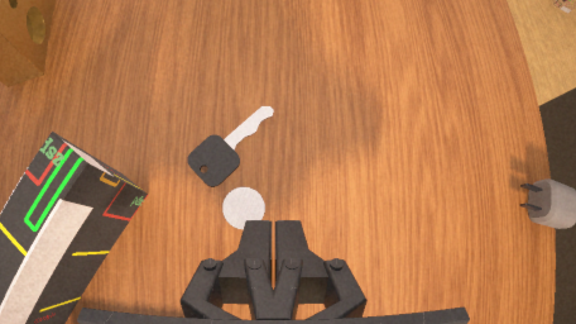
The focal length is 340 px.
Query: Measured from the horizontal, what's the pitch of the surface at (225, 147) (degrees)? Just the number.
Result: 4
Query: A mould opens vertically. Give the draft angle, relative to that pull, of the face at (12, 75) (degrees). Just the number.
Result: 0
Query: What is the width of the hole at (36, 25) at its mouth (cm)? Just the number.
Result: 2.5
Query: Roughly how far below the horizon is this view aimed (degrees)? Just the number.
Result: 75
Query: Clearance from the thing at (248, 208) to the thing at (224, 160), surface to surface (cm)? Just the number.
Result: 0.6
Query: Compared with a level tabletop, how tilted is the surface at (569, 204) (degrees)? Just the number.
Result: 1
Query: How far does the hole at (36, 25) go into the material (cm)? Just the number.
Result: 1.0
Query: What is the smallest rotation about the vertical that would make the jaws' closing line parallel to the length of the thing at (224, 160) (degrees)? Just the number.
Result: 44
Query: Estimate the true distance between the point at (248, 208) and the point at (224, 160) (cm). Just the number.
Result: 2.7
